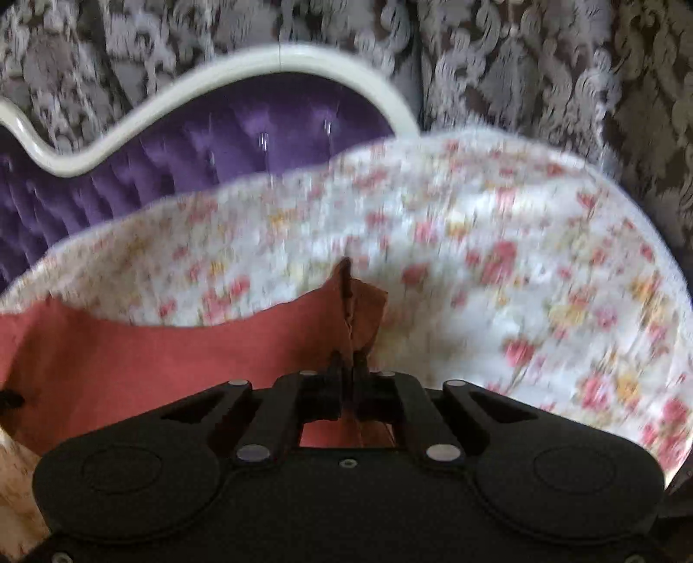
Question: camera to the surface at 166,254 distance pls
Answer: Maybe 14.9 inches.

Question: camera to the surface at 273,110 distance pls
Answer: Maybe 16.7 inches.

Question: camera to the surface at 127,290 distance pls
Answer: Maybe 13.5 inches.

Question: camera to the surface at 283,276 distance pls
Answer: Maybe 11.6 inches.

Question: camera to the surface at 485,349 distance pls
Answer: Maybe 8.1 inches.

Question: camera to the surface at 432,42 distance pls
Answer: Maybe 14.4 inches.

